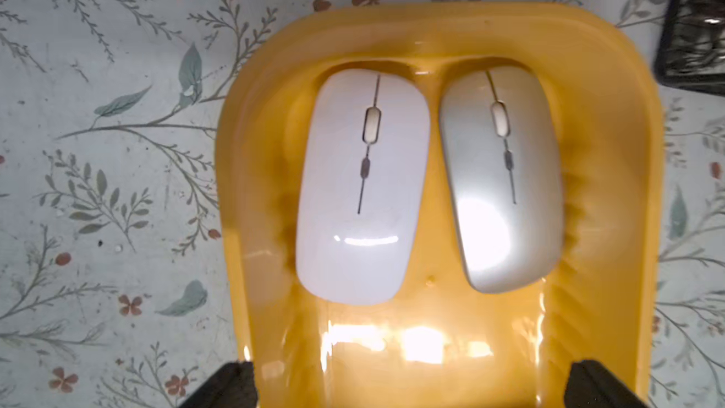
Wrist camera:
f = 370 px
How long is a straight line from the fingertips to the silver mouse at (495, 121) in inches? Just the number. 4.1
Under 1.8 inches from my fingertips to the white mouse at (367, 139)? no
